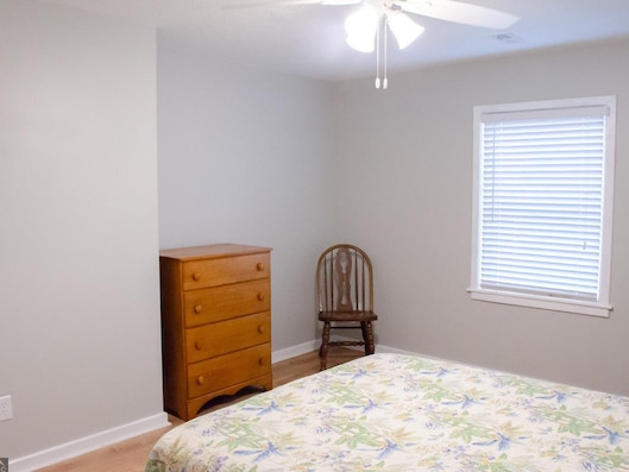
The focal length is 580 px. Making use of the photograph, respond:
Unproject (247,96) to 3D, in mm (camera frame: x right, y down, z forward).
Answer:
(-494, -1032, 4271)

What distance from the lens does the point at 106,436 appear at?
124 inches

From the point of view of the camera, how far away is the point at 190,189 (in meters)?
3.96

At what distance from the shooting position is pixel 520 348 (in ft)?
13.3

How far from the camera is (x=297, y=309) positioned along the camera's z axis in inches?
190

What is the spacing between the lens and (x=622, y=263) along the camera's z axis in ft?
11.8

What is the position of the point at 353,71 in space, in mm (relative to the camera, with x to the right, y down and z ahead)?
(305, -1274, 4473)

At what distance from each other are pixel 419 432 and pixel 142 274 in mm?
1880

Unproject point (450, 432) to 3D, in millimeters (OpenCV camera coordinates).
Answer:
(474, 685, 2025)

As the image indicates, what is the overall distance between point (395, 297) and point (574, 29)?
2.38 m

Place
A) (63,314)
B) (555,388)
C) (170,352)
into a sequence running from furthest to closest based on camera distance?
(170,352)
(63,314)
(555,388)

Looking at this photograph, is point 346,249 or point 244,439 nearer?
point 244,439

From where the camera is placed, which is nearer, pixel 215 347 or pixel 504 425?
pixel 504 425

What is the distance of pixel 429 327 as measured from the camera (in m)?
4.51

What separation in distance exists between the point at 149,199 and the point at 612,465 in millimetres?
2539

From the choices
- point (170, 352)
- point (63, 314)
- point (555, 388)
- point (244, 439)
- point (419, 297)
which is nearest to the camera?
point (244, 439)

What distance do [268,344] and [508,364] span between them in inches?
67.4

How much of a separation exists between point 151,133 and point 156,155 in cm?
13

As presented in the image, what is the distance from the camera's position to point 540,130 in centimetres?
386

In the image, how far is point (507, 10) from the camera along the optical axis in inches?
111

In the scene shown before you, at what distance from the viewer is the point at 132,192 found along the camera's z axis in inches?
125

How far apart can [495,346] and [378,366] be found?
1.71m

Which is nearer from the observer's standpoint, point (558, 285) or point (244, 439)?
point (244, 439)
